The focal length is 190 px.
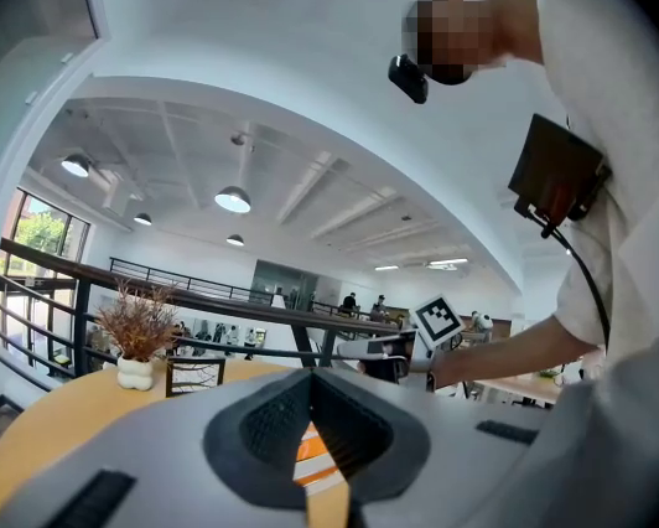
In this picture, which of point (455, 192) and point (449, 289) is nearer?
point (455, 192)

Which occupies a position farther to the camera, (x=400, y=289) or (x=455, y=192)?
(x=400, y=289)

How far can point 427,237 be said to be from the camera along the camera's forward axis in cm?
466.3

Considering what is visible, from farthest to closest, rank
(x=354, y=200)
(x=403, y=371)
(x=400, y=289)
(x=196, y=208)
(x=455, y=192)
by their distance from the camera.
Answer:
1. (x=400, y=289)
2. (x=196, y=208)
3. (x=354, y=200)
4. (x=455, y=192)
5. (x=403, y=371)

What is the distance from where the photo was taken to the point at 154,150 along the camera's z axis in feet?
8.253

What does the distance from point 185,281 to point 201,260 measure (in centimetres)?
78.5

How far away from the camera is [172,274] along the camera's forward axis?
428.8cm

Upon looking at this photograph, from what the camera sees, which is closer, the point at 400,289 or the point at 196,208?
the point at 196,208

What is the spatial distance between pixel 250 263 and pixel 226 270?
79.2cm

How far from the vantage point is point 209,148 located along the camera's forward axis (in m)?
2.764

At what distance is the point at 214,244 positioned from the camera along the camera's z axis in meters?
5.017

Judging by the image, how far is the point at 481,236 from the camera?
6.754 feet

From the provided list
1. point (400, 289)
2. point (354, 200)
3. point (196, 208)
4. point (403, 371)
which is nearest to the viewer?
point (403, 371)

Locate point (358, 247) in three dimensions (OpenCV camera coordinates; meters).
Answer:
(0.947, -0.546, 6.099)

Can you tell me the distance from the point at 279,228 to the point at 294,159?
3.053 metres

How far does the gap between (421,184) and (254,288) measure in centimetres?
527.2

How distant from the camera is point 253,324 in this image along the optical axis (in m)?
5.524

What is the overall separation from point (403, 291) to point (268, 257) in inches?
183.01

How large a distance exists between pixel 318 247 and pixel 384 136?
5249 millimetres

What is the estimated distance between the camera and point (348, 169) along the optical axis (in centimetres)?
320.9

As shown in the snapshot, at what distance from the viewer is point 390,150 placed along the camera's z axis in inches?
52.19

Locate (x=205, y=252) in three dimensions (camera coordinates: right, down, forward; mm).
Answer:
(-3667, -404, 4864)

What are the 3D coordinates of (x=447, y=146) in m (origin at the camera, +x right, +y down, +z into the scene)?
(1.463, -1.441, 1.954)
